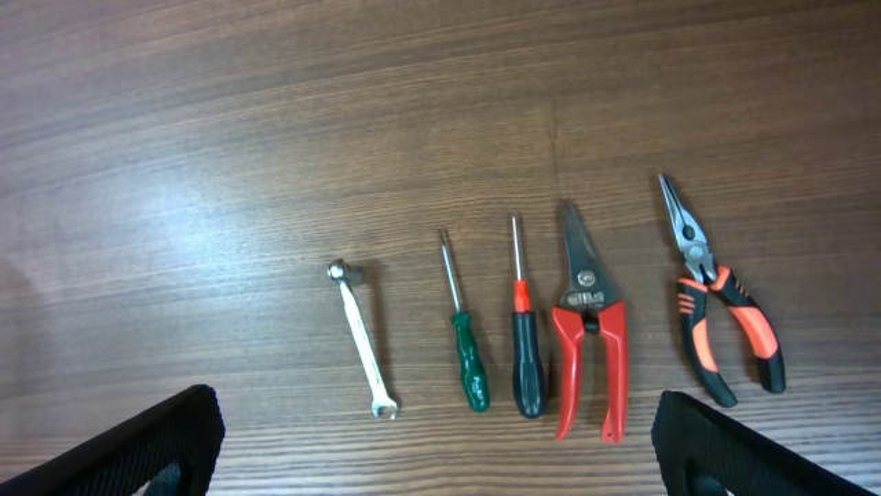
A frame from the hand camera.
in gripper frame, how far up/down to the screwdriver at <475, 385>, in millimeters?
down by 153mm
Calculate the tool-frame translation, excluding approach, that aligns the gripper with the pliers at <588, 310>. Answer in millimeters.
right by 107mm / down by 103mm
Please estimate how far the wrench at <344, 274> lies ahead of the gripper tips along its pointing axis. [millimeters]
218mm
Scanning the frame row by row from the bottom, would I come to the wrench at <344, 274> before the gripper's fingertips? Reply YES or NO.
NO
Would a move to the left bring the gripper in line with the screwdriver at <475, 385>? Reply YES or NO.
NO
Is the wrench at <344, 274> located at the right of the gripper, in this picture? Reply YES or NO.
NO
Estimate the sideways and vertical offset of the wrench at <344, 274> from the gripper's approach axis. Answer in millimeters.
left by 69mm / down by 84mm
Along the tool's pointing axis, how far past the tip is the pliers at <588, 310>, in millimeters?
200mm
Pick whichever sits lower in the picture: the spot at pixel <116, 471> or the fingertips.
the spot at pixel <116, 471>
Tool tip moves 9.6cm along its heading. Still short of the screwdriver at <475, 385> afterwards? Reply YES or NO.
YES
